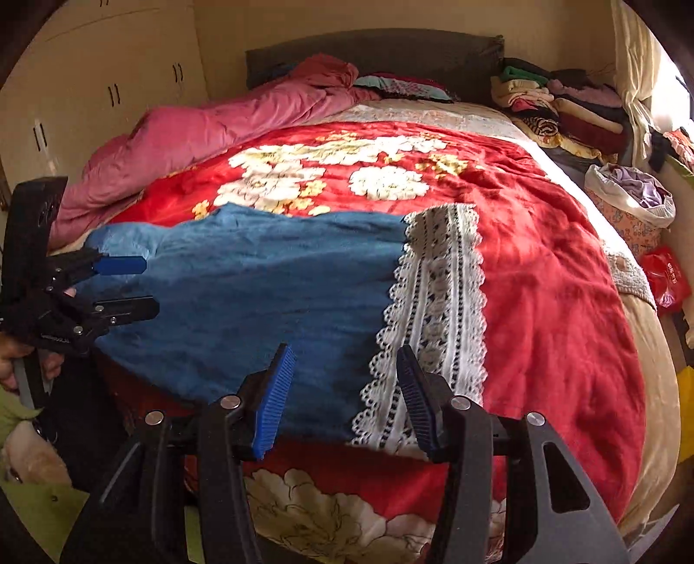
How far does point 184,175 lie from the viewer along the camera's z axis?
444 millimetres

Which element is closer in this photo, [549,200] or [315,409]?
[315,409]

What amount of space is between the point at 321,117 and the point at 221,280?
0.967 metres

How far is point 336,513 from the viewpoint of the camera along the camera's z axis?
4.45 inches

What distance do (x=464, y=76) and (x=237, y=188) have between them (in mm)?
1928

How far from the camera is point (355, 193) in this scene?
1.096ft

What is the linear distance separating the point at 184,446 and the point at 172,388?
0.439ft

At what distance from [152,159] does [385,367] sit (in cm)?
69.3

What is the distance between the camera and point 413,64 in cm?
136.3

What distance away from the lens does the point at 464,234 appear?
0.648ft

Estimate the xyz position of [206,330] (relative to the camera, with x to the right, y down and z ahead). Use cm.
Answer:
(-10.8, 3.5, 18.7)

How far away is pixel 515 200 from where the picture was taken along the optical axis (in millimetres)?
264

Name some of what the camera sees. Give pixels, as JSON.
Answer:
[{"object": "white lace cuff", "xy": [438, 304]}]

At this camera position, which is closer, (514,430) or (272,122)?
(514,430)

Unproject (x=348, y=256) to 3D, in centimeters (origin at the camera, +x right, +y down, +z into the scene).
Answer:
(0.3, -2.5, 21.8)

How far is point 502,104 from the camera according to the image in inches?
45.67

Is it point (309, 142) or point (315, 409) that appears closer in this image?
point (315, 409)

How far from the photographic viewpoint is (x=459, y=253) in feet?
0.625
